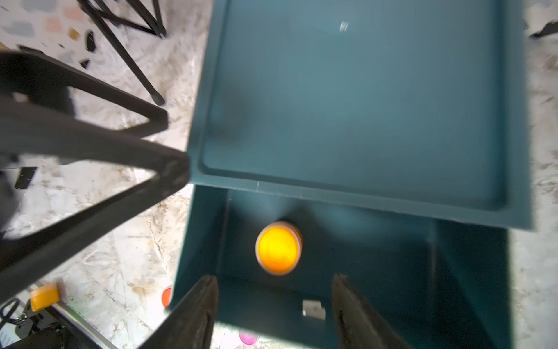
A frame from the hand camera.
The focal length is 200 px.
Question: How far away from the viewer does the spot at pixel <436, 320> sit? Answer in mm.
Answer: About 146 millimetres

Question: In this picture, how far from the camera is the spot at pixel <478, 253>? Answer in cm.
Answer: About 11.7 centimetres

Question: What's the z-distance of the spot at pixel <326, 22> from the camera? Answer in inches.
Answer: About 5.1 inches

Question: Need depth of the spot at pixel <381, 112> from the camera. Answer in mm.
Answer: About 115 millimetres

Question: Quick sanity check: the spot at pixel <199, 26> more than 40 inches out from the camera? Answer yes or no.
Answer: No

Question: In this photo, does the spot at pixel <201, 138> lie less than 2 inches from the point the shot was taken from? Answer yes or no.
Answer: No

